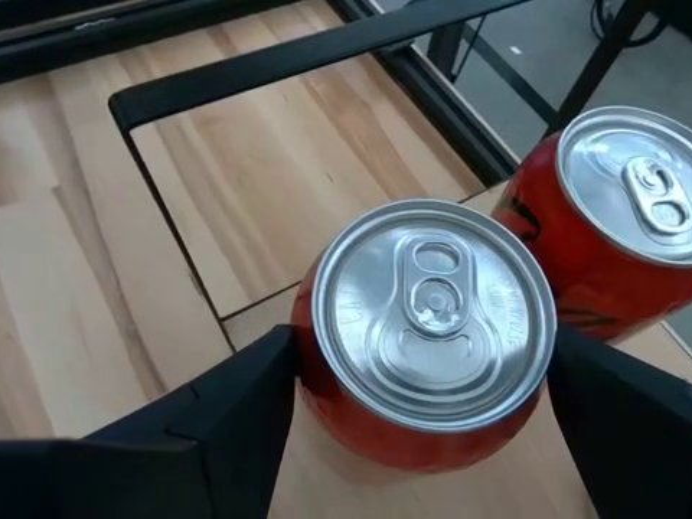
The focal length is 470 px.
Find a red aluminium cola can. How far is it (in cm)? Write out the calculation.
Position in the image: (622, 206)
Edge pixels: (569, 126), (685, 305)
Size in pixels = √((685 - 569)² + (305 - 126)²) = 213 px
Real size ≈ 5.9 cm
Depth = focal length · real size / size in pixels = 470 · 5.9 / 213 = 13.0 cm
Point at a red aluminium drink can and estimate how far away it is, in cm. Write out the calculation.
Position in the image: (423, 319)
Edge pixels: (382, 463), (459, 206)
Size in pixels = √((459 - 382)² + (463 - 206)²) = 268 px
Real size ≈ 6.1 cm
Depth = focal length · real size / size in pixels = 470 · 6.1 / 268 = 10.7 cm
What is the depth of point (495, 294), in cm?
10.5
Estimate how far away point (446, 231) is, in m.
0.11
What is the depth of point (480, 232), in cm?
11.1
